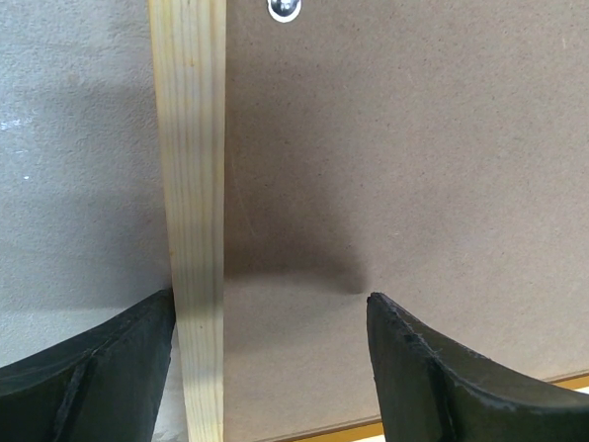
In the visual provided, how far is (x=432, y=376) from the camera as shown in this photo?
0.080 metres

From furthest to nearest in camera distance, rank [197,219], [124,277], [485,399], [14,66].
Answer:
[124,277], [197,219], [14,66], [485,399]

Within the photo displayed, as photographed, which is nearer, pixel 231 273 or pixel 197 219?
pixel 197 219

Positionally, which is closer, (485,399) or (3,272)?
(485,399)

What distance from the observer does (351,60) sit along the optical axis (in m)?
0.111

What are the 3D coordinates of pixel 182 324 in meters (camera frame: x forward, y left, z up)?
(0.138, 0.037, -0.034)

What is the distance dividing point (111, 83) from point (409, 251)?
0.112 metres

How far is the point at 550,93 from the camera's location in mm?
132

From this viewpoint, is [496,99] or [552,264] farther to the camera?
[552,264]

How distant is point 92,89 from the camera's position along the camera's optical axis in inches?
4.05

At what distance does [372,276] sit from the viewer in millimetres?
159

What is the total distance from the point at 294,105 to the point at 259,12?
0.025m

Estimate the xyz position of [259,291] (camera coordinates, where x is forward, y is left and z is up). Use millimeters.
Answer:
(150, 12, -25)

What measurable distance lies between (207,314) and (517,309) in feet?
0.479

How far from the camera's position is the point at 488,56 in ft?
0.395

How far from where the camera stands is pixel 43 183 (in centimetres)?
11.3

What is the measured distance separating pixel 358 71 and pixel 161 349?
3.87 inches

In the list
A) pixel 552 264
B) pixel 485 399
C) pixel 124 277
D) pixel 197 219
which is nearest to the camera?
pixel 485 399

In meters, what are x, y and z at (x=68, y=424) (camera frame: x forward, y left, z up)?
(0.074, 0.040, -0.036)

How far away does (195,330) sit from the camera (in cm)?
14.0

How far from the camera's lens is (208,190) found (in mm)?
114

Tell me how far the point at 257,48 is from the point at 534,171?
107mm

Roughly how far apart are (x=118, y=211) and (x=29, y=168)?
0.98 inches
